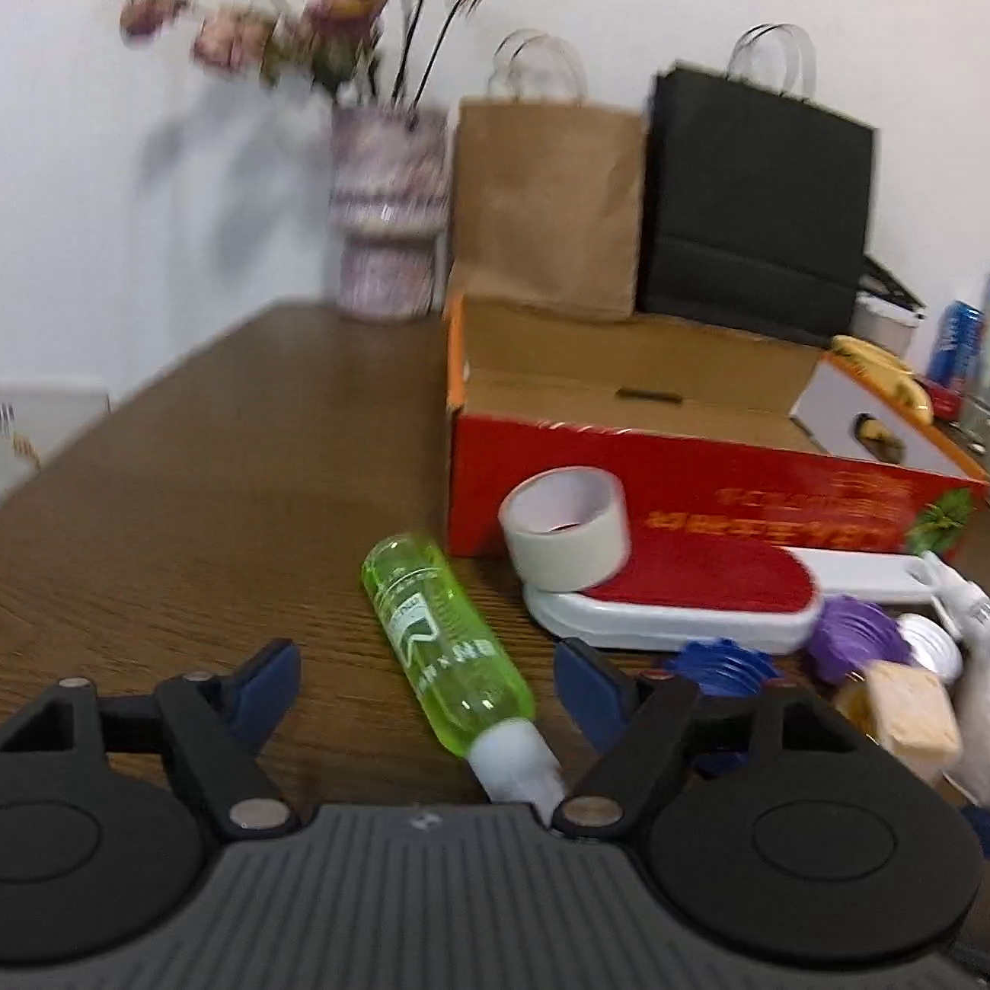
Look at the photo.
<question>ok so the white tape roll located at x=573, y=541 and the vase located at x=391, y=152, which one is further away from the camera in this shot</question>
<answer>the vase</answer>
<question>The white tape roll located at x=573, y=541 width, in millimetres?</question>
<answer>about 44mm</answer>
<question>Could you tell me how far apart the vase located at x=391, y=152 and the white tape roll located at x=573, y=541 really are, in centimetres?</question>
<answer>about 47.7cm</answer>
